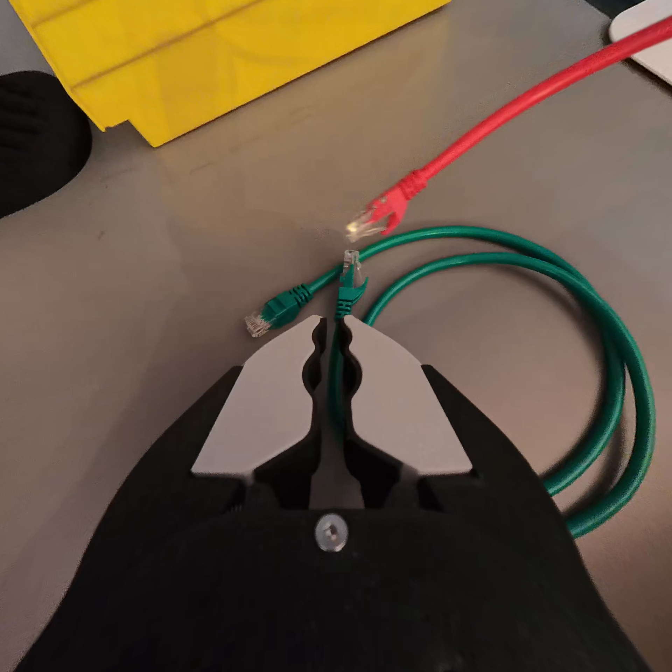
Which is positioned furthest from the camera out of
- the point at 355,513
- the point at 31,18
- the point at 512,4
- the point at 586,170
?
the point at 512,4

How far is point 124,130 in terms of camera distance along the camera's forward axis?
222mm

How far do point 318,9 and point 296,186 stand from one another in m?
0.12

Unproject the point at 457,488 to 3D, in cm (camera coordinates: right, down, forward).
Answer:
(2.6, 3.3, 6.1)

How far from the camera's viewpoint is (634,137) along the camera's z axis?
179mm

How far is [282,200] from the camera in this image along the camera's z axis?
0.19 meters

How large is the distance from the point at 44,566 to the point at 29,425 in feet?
0.24

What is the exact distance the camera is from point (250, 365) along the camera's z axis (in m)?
0.10

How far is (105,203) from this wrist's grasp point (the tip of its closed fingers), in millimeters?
194

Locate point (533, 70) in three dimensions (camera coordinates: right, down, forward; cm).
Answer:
(14.2, -19.1, 20.3)

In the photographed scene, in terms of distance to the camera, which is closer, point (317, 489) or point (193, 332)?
point (317, 489)

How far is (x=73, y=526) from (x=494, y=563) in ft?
0.63

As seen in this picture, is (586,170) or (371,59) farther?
(371,59)

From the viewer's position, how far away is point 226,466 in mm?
65

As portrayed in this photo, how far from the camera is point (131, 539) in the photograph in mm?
53

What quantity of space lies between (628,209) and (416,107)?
0.490 feet

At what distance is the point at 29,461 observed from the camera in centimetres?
15.2

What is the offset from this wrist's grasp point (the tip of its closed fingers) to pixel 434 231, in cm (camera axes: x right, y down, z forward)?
(5.9, -5.5, 2.0)

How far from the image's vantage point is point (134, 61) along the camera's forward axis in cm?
16.3

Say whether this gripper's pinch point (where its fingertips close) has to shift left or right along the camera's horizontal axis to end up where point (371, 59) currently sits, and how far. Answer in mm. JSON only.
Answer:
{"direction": "right", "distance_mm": 29}

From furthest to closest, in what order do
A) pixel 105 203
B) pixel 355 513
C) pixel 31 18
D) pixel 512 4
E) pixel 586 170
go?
pixel 512 4
pixel 105 203
pixel 586 170
pixel 31 18
pixel 355 513

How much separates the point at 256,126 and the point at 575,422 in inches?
10.82

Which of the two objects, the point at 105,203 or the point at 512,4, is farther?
the point at 512,4

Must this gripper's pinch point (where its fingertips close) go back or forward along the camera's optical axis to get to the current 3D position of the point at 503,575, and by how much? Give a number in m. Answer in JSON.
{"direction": "back", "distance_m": 0.100}

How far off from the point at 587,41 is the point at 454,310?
23.8 centimetres

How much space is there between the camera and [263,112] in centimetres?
21.4

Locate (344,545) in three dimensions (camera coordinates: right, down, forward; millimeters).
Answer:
(1, 36, 49)
